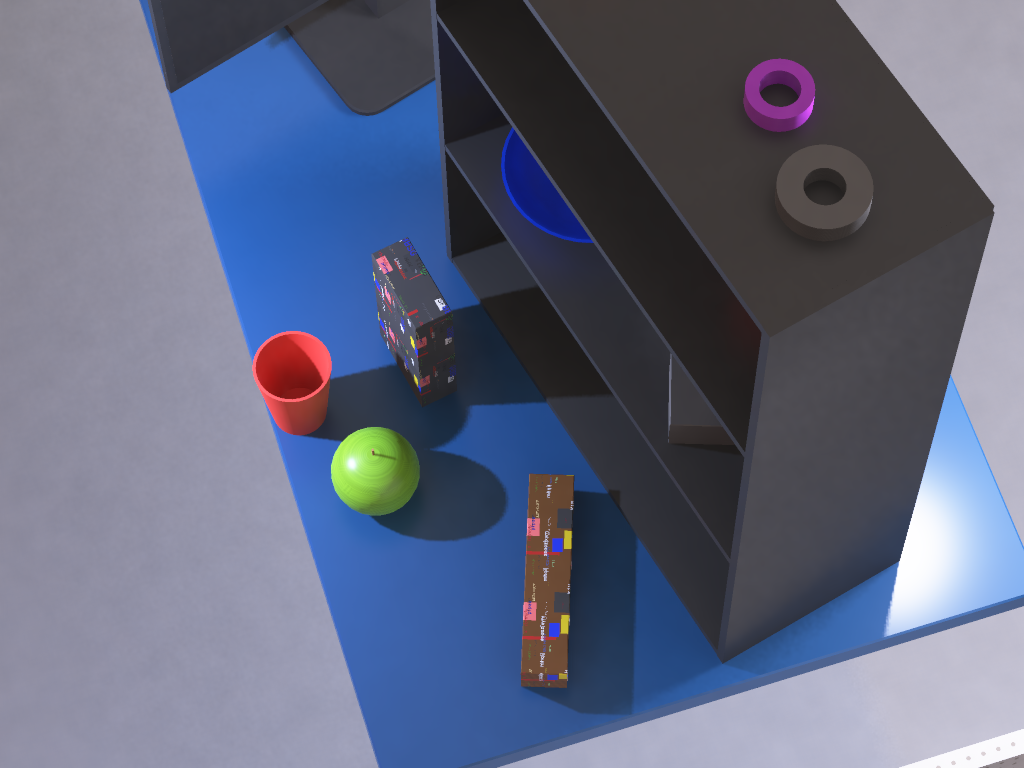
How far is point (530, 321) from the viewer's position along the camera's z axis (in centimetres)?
297.3

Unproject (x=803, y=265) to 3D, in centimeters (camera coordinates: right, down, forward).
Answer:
(21.6, -8.8, 224.1)

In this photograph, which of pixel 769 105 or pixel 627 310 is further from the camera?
pixel 627 310

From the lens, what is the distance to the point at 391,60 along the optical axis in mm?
3105

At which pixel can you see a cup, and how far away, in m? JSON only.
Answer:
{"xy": [294, 380], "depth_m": 2.940}

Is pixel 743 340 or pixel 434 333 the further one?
pixel 434 333

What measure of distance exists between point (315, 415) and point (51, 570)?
3.524 feet

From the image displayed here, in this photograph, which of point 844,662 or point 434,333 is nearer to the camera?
point 434,333

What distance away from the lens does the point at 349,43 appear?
3.115 m

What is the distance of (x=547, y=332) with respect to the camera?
296.8cm

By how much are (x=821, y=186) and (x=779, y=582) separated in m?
0.553

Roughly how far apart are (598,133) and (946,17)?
177.6cm

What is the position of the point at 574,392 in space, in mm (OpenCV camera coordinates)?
(61, 8, 2939)

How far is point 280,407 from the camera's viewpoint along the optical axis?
2.861 m

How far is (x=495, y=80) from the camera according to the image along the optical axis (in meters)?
2.574

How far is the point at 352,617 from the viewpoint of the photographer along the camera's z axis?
9.354ft

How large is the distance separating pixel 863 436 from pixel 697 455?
0.199m

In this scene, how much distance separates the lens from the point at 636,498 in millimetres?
2890
